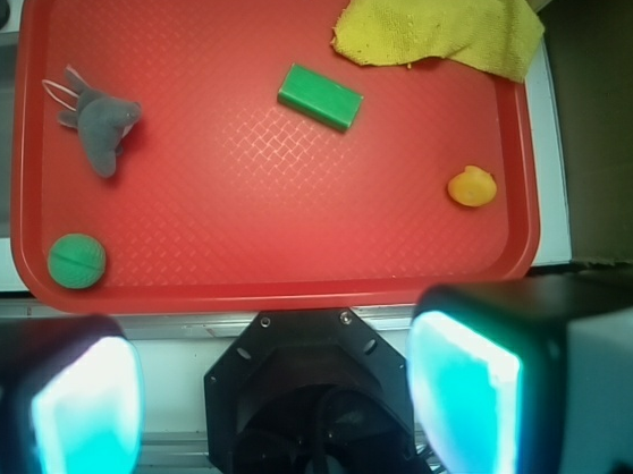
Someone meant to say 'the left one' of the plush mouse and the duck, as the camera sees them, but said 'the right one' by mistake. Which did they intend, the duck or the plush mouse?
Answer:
the plush mouse
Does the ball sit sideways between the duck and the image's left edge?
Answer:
yes
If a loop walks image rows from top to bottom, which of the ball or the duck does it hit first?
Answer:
the duck
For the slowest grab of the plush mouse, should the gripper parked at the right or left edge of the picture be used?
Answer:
right
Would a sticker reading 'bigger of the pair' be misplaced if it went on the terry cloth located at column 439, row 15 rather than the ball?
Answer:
no
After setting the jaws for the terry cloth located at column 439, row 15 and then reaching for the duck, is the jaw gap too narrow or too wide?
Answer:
too wide
